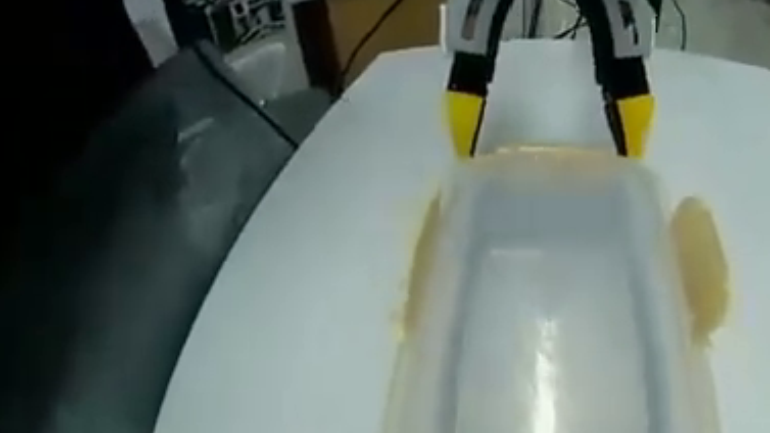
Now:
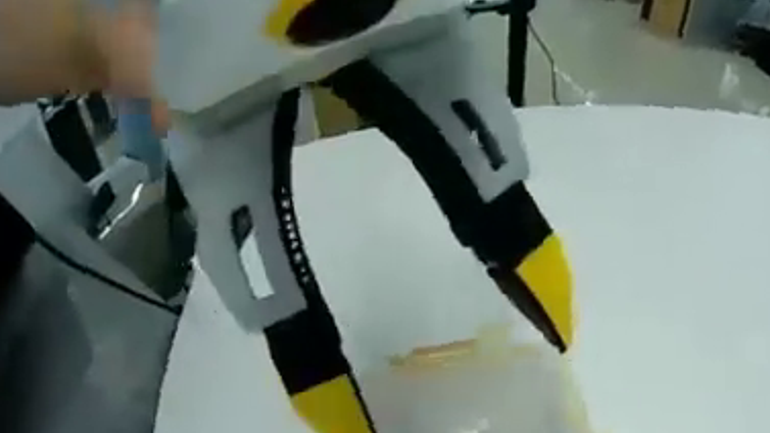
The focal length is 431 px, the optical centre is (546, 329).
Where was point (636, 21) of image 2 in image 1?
out of view
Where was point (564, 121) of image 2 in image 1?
[689, 63]
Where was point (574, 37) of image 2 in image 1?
[711, 27]
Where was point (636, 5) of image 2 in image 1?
out of view
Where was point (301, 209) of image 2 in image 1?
[432, 87]
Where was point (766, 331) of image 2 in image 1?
out of view
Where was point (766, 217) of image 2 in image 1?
out of view
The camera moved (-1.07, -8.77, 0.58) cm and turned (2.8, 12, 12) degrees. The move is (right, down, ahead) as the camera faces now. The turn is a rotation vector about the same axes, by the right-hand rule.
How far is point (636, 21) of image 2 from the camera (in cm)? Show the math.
In image 1: out of view, so can't triangulate
Estimated depth ≈ 426.7 cm
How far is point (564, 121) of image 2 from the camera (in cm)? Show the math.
In image 1: (689, 63)
Lens distortion: too large to triangulate
Estimated depth ≈ 52.7 cm
